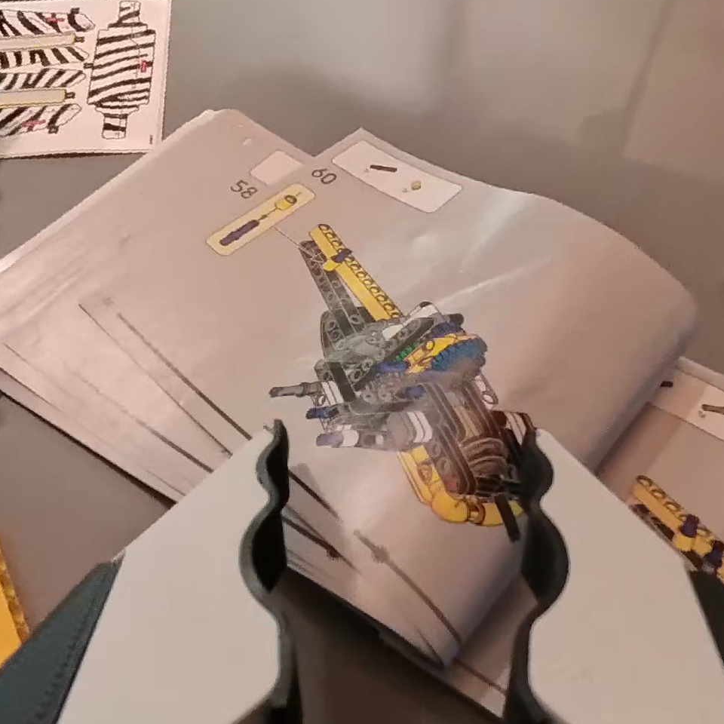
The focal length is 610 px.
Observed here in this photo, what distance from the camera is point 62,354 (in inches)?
7.96

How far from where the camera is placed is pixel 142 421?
0.186 metres

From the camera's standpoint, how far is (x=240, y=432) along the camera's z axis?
178 millimetres

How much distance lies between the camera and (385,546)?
13.8 centimetres

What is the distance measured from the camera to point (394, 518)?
0.141 metres

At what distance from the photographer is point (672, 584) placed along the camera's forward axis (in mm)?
80

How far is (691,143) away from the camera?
257mm

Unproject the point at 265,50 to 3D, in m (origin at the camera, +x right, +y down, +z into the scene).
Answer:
(-0.039, -0.124, 0.296)

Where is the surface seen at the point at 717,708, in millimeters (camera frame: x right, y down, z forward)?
(41, 40, 60)

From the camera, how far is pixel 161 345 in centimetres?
20.2

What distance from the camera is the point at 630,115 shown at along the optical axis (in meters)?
0.267

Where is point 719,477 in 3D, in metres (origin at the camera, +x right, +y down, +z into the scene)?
(0.105, 0.035, 0.167)
